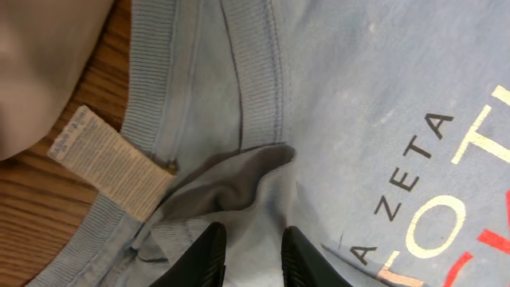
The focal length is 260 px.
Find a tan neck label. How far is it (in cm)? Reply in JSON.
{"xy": [104, 159], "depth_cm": 10.9}
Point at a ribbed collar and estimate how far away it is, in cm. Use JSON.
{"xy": [259, 88], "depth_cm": 10.8}
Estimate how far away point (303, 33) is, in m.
0.10
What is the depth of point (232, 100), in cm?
10.9
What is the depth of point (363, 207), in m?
0.13
